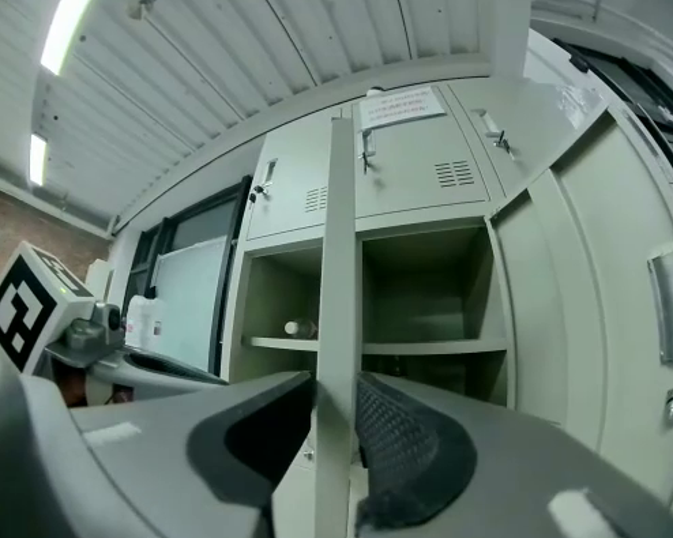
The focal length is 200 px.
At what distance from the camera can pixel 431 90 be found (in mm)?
437

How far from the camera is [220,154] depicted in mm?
1616

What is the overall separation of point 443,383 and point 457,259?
15.78 inches

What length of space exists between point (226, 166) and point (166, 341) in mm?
1893

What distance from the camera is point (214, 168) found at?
175.4 cm

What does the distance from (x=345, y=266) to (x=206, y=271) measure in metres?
2.039

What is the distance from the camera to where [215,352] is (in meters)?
1.294

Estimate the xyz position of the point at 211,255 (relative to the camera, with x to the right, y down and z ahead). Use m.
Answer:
(-1.189, -0.134, 1.792)

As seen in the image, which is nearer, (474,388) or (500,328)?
(500,328)

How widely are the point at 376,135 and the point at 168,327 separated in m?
2.504

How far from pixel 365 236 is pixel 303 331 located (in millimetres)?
321

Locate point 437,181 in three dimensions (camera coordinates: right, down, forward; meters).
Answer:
(0.195, -0.168, 0.357)

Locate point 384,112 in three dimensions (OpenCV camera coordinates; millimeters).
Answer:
(128, -416, 465)

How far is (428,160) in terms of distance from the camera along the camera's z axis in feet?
1.242

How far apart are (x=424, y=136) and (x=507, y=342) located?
0.439m

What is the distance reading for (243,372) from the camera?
44.1 centimetres

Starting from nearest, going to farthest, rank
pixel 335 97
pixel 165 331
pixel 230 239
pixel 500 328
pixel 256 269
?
1. pixel 500 328
2. pixel 256 269
3. pixel 335 97
4. pixel 230 239
5. pixel 165 331

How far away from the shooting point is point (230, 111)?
1.418 meters

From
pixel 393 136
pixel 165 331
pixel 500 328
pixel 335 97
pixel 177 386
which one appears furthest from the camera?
pixel 165 331

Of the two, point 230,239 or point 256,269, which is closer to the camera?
point 256,269

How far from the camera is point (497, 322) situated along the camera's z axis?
0.325 metres

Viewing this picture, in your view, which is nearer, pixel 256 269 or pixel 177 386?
pixel 177 386

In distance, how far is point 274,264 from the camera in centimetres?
60.4
